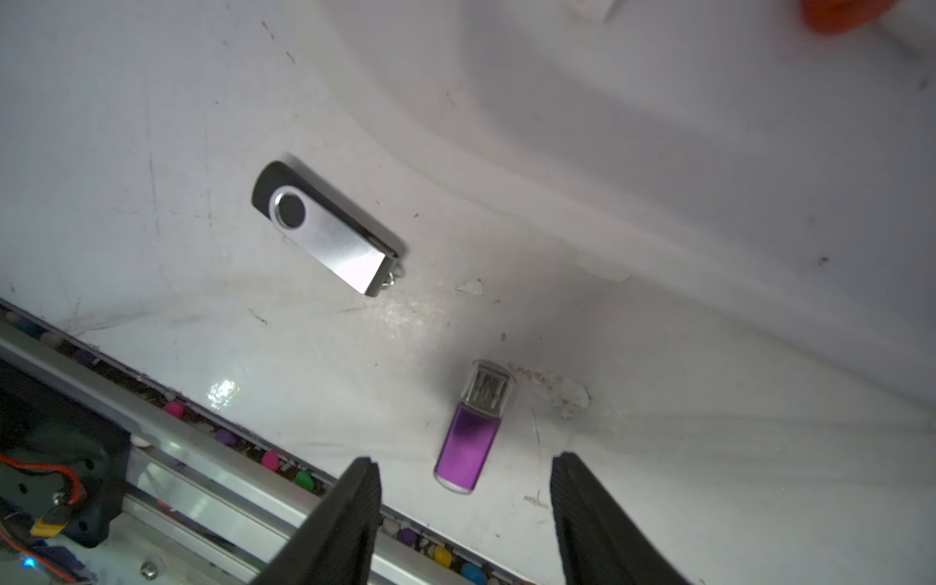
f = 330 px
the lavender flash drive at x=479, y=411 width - 17 mm
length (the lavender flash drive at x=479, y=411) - 50 mm
